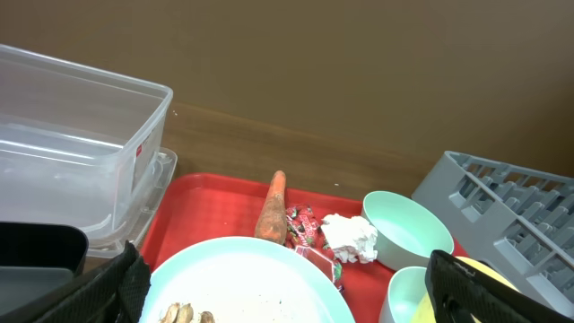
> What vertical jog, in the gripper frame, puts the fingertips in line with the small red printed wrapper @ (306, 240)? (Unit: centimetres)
down 16.2 cm
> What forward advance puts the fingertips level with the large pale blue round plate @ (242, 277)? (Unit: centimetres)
12.9 cm
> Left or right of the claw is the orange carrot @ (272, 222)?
left
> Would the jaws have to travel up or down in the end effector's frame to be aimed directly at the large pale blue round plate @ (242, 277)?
down
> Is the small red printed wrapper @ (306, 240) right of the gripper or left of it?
right
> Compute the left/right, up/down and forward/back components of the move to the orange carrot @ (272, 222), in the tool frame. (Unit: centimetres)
left 1.7 cm, down 12.6 cm, forward 18.4 cm
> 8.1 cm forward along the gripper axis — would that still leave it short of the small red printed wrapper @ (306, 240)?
yes
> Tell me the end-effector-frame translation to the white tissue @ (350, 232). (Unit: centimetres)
right 7.1 cm, down 14.5 cm, forward 19.2 cm
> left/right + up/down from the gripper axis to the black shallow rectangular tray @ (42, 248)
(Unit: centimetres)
left 19.8 cm, down 9.2 cm
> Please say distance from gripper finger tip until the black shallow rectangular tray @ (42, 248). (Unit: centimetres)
24.3 cm
